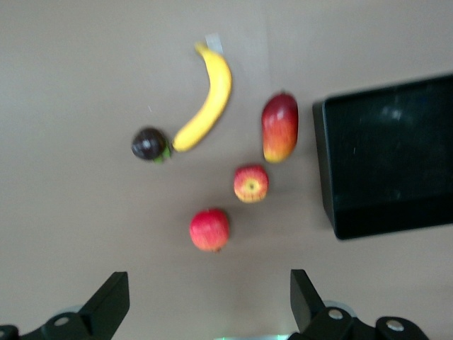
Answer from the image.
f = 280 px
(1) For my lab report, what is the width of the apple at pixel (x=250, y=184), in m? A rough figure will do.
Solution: 0.06m.
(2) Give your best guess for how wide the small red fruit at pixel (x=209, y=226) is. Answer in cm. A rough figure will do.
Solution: 7cm.
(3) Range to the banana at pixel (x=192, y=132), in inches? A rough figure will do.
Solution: 19in.
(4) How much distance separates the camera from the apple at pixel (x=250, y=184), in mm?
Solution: 480mm.
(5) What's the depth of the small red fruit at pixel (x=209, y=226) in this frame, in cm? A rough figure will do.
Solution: 50cm.
